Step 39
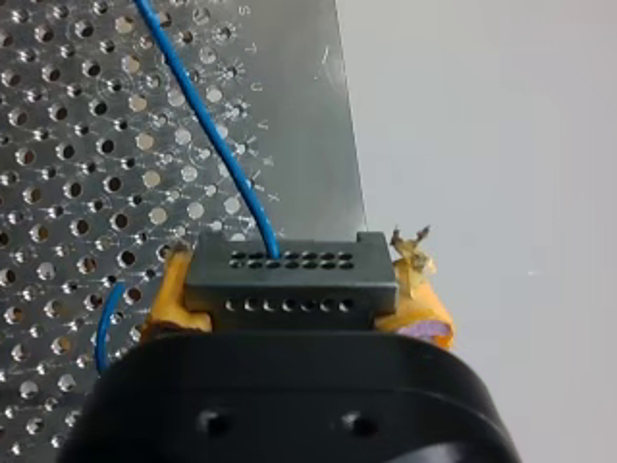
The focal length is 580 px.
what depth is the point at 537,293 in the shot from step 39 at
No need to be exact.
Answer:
14 inches.
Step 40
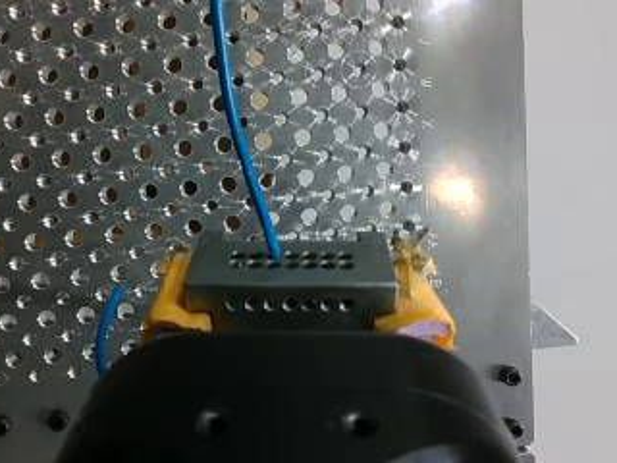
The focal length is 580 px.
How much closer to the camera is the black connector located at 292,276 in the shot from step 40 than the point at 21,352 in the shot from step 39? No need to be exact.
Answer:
7 inches.
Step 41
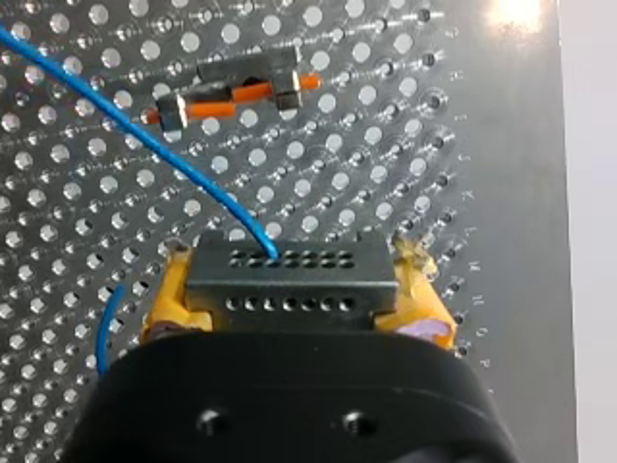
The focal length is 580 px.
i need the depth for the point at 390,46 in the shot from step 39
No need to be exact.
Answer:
13 inches.
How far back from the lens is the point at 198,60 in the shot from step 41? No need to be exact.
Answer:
12 inches.
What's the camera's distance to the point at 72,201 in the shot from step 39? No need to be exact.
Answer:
12 inches.
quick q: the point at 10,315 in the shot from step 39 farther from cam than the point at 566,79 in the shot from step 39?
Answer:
No.
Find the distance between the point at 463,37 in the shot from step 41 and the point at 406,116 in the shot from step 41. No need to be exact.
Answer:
2 inches.
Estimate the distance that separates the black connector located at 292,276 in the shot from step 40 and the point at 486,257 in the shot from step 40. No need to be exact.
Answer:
9 inches.
